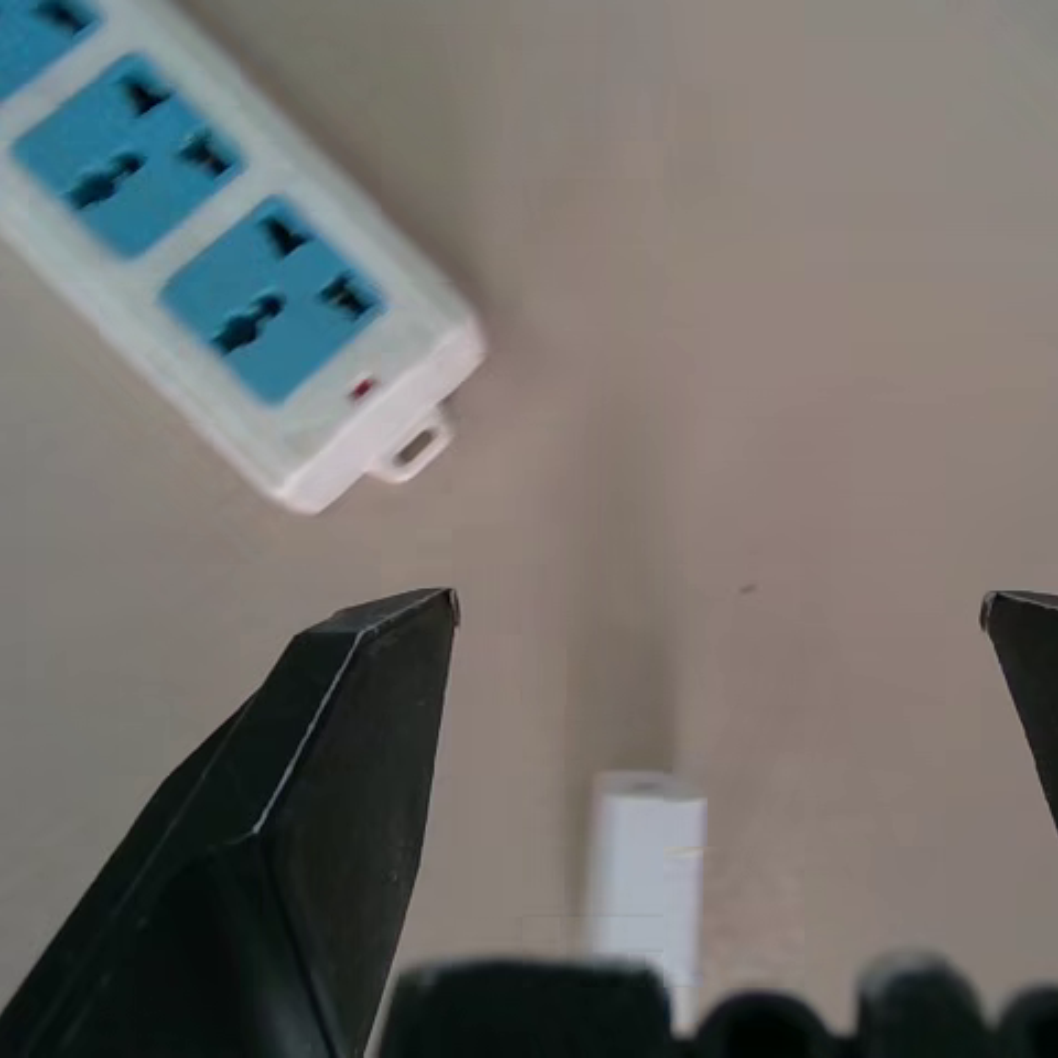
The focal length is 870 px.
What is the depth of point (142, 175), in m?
0.19
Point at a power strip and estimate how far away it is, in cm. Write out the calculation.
Pixel: (250, 281)
Endpoints: (99, 326), (297, 129)
Apparent size = √((297 − 99)² + (326 − 129)²) = 279 px
True size ≈ 6.3 cm
Depth = focal length × true size / apparent size = 870 × 6.3 / 279 = 19.6 cm
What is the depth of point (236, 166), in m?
0.19
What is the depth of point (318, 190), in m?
0.19
